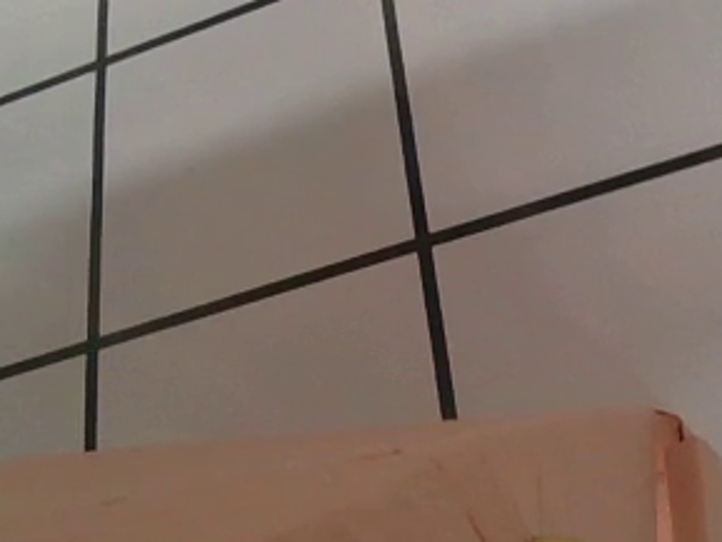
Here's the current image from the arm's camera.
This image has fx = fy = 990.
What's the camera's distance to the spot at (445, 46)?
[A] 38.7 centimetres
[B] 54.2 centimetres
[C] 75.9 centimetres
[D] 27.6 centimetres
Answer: D
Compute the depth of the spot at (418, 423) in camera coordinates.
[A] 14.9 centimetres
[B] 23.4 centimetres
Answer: B
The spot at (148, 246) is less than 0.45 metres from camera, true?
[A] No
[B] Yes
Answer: B
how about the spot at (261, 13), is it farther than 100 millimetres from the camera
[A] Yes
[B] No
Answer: A
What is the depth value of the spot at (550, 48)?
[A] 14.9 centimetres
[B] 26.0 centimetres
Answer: B
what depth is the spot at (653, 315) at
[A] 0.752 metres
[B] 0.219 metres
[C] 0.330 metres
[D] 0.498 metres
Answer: B
